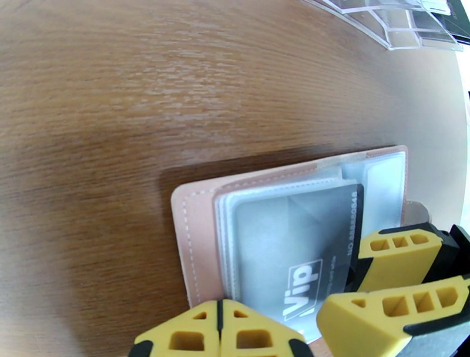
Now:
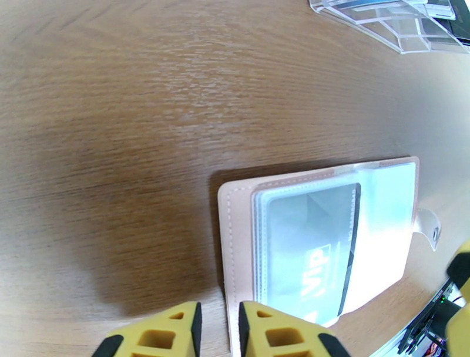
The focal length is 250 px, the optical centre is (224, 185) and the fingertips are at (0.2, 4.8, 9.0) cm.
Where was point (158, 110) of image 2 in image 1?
[105, 98]
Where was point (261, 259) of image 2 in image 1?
[230, 273]
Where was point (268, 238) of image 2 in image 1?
[238, 249]
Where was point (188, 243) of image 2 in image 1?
[141, 260]
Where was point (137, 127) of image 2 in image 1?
[81, 118]
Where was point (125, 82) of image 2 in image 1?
[71, 66]
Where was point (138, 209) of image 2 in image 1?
[81, 217]
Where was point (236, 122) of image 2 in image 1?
[198, 114]
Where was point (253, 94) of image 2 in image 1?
[220, 81]
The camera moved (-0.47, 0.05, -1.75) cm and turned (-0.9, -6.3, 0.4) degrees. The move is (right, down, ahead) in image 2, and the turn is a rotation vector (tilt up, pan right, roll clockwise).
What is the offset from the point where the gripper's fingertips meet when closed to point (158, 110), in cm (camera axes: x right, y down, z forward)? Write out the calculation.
In image 1: (105, 98)
Lens distortion: too large to triangulate
Depth ≈ 8.6 cm
Right of the camera ≈ -2.4 cm
Down from the camera ≈ -2.8 cm
From the fingertips = (right, down, depth) - fingertips = (-2.4, -2.8, 8.6) - (0.2, 4.8, 9.0) = (-2.6, -7.6, -0.4) cm
Would closing now pinch that exact spot? no
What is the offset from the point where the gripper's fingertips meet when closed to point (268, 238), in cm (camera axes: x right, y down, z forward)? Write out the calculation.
In image 1: (238, 249)
Lens distortion: small
Without the rotation = (238, 249) rotated by (0.9, 6.3, -0.4) degrees = (266, 245)
Disparity in y = 245 - 238 = 7 px, too small to triangulate
Depth ≈ 10.0 cm
Right of the camera = (x - centre x) × depth / focal length = (268 - 224) × 10.0 / 250 = 1.8 cm
Down from the camera = (y - centre y) × depth / focal length = (238 - 185) × 10.0 / 250 = 2.1 cm
From the fingertips = (right, down, depth) - fingertips = (1.8, 2.1, 10.0) - (0.2, 4.8, 9.0) = (1.6, -2.7, 1.0) cm
Would closing now pinch that exact spot? no
